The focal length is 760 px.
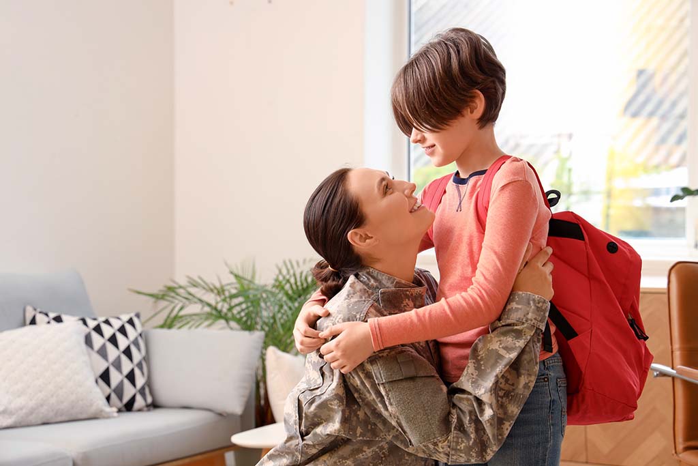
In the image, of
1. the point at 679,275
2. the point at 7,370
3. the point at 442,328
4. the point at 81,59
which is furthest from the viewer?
the point at 81,59

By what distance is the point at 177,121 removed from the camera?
166 inches

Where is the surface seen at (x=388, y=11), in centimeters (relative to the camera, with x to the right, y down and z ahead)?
(21, -114, 391)

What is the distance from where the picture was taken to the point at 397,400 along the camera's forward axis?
1209 mm

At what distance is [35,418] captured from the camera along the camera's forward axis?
2709 mm

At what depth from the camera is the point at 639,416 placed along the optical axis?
8.94 ft

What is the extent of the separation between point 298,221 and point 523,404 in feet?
8.84

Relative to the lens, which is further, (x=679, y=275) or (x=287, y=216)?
(x=287, y=216)

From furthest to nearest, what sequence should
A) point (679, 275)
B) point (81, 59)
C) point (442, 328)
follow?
1. point (81, 59)
2. point (679, 275)
3. point (442, 328)

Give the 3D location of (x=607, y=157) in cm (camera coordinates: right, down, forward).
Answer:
(122, -35, 358)

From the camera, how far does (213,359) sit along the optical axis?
309 cm

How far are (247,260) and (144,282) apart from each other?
22.5 inches

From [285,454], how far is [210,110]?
119 inches

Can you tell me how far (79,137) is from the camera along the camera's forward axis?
3.67m

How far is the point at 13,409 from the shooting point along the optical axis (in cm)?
266

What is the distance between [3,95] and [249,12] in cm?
132

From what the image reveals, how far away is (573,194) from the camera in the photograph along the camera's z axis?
3.62 meters

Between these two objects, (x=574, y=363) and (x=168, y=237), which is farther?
(x=168, y=237)

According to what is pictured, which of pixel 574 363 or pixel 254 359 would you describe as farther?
pixel 254 359

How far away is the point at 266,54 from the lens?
395 cm

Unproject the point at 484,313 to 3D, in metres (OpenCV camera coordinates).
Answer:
(0.22, 0.13, 1.22)

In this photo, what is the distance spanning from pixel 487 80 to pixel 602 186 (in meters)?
2.48

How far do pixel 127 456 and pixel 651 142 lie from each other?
2.62 metres
